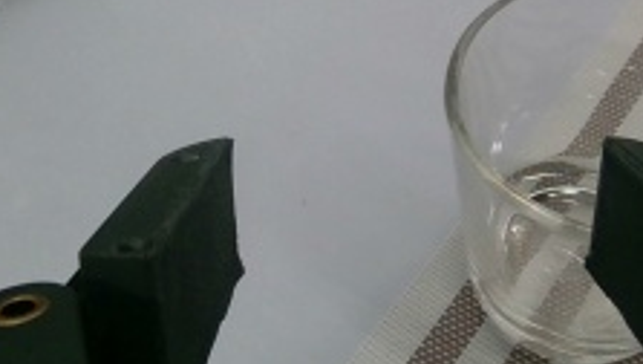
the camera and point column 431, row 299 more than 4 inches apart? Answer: Yes
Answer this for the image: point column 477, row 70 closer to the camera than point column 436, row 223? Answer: Yes
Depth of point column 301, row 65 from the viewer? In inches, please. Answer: 10.3
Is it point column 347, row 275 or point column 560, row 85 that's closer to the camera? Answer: point column 560, row 85
